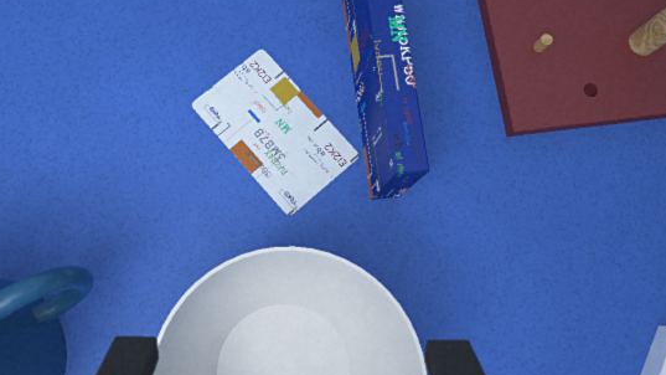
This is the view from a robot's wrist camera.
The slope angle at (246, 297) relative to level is 57 deg.
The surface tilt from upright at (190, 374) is 29 deg.
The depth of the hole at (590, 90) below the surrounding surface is 0.007 meters.
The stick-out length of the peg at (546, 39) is 0.009 meters.
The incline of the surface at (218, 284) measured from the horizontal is 76 deg.
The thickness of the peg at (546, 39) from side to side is 0.007 meters.
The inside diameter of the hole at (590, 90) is 0.008 meters.
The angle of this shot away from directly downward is 14 deg.
